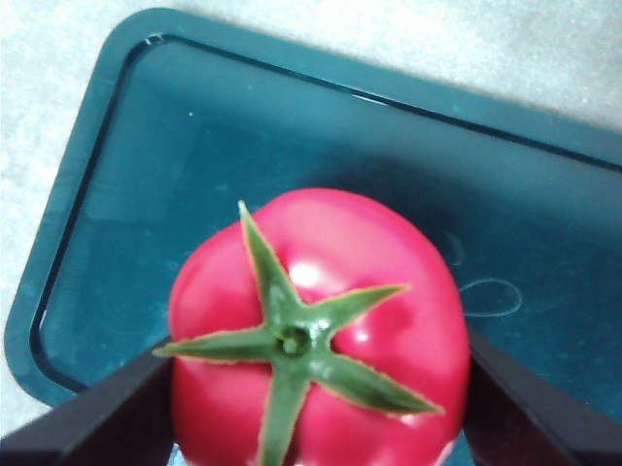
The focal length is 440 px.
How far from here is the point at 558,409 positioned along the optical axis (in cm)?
7.4

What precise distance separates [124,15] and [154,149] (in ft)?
0.189

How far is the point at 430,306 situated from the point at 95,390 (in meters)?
0.064

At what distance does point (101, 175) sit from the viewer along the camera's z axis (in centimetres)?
17.5

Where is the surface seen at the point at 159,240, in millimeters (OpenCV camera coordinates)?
(-61, 3, 169)

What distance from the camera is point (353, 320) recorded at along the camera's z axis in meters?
0.078

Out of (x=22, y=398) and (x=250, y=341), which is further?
(x=22, y=398)

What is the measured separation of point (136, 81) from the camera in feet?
0.568

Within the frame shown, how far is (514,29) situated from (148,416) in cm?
15.7

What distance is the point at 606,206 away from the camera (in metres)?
0.139

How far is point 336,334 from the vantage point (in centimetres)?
8.2

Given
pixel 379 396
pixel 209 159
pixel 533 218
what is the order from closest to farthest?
pixel 379 396, pixel 533 218, pixel 209 159

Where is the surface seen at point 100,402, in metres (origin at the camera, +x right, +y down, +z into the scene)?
(-0.038, 0.030, 0.077)

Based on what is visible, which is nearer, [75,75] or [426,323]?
[426,323]

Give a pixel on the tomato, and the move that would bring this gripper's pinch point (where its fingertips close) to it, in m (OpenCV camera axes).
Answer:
(321,330), offset (-0.001, -0.012, -0.045)

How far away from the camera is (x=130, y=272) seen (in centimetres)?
17.0

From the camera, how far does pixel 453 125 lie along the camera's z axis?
5.88 inches

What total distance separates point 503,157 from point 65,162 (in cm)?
16.4
